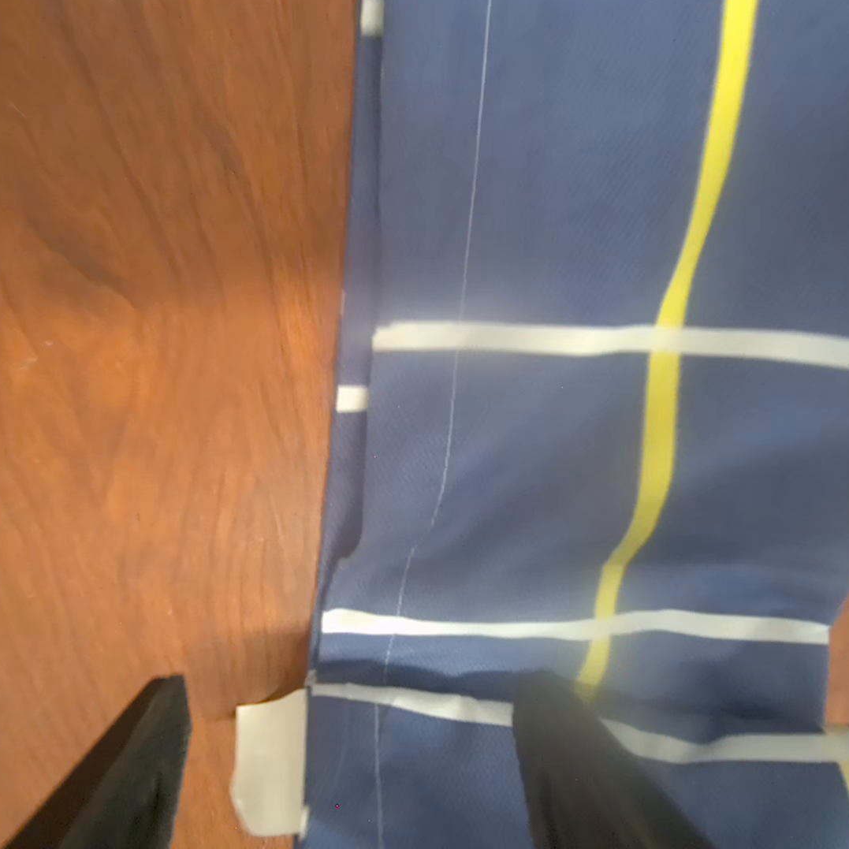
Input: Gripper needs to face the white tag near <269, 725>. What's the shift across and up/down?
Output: 4 cm left, 13 cm down.
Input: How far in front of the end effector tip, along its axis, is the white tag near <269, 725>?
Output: 7 cm.
